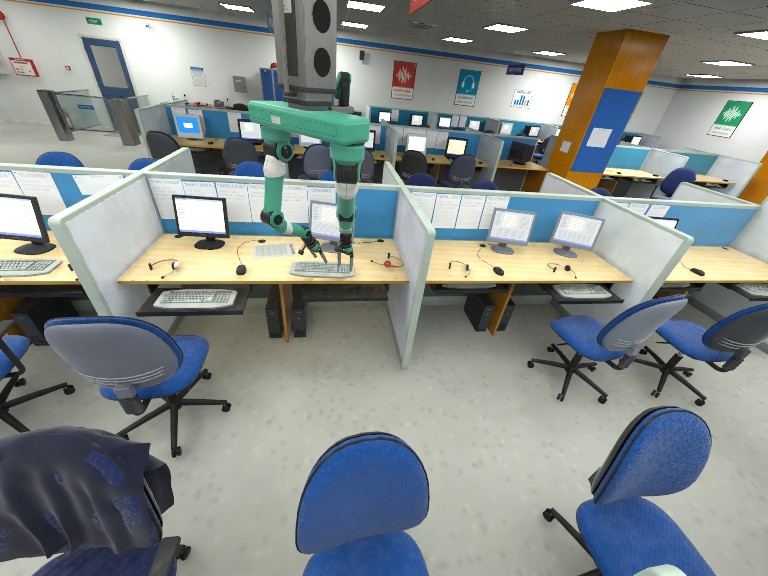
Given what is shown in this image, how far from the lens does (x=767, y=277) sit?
2766mm

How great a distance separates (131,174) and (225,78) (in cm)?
792.1

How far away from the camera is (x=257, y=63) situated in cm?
788.2

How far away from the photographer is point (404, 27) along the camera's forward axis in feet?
21.153

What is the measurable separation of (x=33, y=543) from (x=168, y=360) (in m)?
0.683

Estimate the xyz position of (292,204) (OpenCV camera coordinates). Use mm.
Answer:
(-707, -646, 2369)

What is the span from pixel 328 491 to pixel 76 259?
1.707 meters

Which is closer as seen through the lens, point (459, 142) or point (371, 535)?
point (371, 535)

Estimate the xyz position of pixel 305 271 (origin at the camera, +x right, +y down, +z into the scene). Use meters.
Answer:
(-0.531, -0.112, 2.073)

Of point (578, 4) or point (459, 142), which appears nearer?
point (578, 4)

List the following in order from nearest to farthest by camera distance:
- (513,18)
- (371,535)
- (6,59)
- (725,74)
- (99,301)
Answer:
(371,535), (99,301), (513,18), (6,59), (725,74)

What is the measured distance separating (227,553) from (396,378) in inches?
53.53

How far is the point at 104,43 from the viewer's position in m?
7.257

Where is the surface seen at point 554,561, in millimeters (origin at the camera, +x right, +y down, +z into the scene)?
(849, 1363, 1527)

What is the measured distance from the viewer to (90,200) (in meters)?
1.649

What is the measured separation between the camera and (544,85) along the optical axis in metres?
9.158

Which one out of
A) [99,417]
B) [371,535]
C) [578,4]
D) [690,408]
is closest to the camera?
[371,535]

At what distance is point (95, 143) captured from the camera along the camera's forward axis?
7.076 m

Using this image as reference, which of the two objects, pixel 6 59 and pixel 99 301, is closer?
pixel 99 301

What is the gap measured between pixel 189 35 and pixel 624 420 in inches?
427.85

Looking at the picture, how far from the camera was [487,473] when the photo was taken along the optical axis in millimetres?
1845

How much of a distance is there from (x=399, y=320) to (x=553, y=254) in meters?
1.514

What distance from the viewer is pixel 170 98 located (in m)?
8.028
